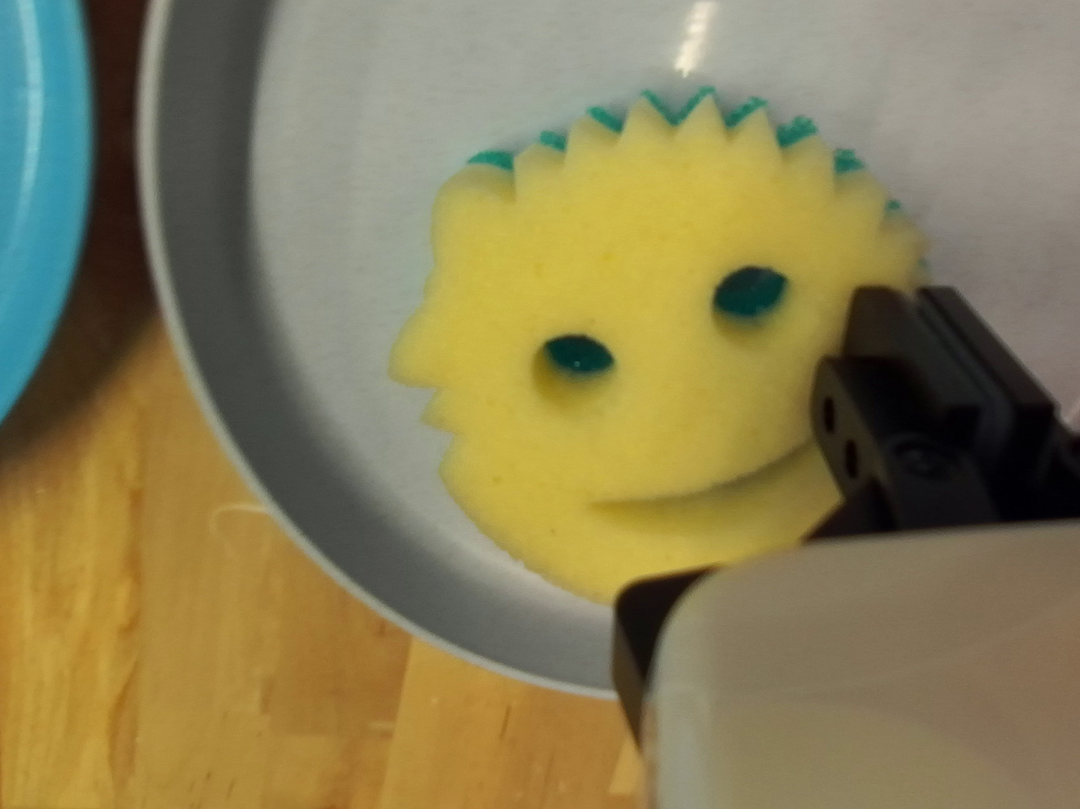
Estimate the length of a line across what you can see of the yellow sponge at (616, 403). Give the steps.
Actual span ≈ 9.7 cm
Edge pixels: (551, 581), (724, 112)
Apparent span = sqrt((724 - 551)^2 + (581 - 112)^2) = 500 px
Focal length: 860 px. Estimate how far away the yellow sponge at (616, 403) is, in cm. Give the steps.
Distance from the camera = focal length * actual span / apparent span = 860 * 9.7 / 500 = 16.7 cm
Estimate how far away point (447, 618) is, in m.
0.213
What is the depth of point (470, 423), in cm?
16.4
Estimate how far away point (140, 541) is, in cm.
21.5
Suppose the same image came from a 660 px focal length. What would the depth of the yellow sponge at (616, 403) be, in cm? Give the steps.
Distance from the camera = focal length * actual span / apparent span = 660 * 9.7 / 500 = 12.8 cm
